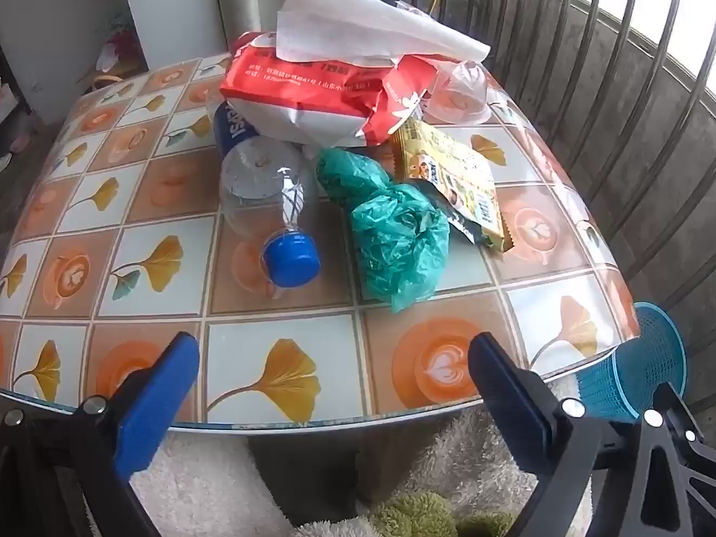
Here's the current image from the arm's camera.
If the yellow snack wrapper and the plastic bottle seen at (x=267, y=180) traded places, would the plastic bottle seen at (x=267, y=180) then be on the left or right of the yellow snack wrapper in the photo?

Right

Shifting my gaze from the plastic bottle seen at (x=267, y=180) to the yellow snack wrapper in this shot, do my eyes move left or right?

Right

